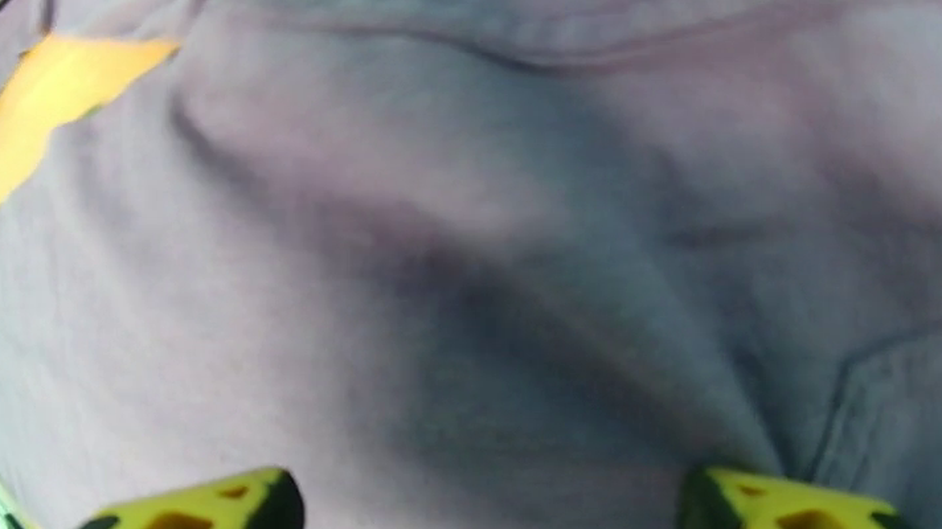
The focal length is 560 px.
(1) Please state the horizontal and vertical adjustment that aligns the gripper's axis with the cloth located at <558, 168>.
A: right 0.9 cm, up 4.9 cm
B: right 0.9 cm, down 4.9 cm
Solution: A: right 0.9 cm, up 4.9 cm
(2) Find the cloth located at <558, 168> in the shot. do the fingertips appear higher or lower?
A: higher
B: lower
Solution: B: lower
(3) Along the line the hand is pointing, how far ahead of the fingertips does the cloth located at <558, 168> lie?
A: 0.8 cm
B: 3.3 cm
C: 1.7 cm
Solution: B: 3.3 cm
